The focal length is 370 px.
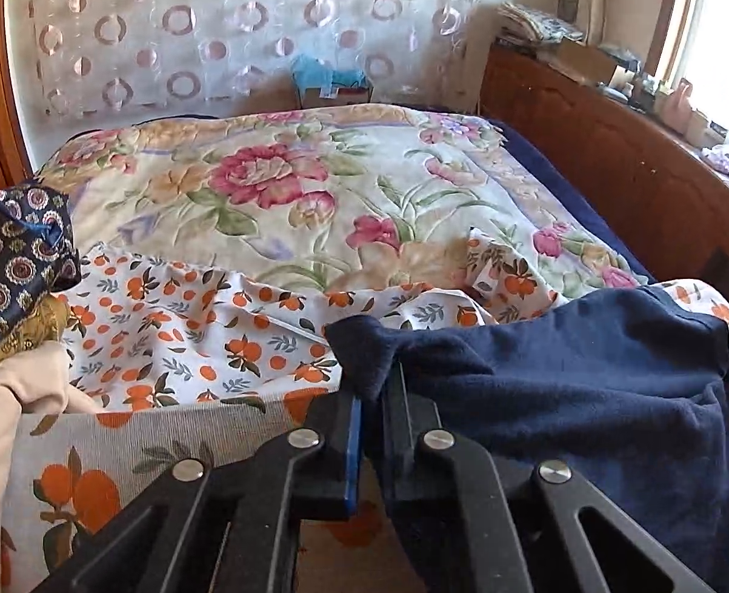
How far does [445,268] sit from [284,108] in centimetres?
135.0

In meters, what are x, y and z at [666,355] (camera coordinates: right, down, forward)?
(0.197, 0.042, 0.185)

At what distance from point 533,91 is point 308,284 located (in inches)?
60.53

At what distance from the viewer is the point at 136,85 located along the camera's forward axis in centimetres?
121.7

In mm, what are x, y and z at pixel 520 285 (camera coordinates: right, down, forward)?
(210, -13, 473)

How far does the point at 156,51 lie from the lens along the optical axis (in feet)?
3.758

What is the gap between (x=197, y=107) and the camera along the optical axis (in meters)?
1.402

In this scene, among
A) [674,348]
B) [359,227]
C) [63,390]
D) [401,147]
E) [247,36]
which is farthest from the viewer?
[247,36]

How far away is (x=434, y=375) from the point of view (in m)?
0.128

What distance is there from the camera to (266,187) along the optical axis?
711 mm

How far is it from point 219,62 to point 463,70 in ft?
3.876

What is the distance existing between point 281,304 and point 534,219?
1.923ft

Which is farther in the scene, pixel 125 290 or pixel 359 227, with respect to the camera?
pixel 359 227

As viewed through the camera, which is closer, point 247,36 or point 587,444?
point 587,444

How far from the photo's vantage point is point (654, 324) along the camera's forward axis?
0.634ft

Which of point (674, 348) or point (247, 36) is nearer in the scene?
point (674, 348)

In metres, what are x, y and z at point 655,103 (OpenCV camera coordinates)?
(1.219, -0.792, 1.056)

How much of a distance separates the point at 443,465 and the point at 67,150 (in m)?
1.137

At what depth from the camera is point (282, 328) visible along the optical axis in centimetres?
45.4

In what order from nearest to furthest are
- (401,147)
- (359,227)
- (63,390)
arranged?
1. (63,390)
2. (359,227)
3. (401,147)

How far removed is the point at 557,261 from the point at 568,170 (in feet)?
3.083

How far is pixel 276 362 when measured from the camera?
1.421ft

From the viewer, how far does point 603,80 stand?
3.576 feet
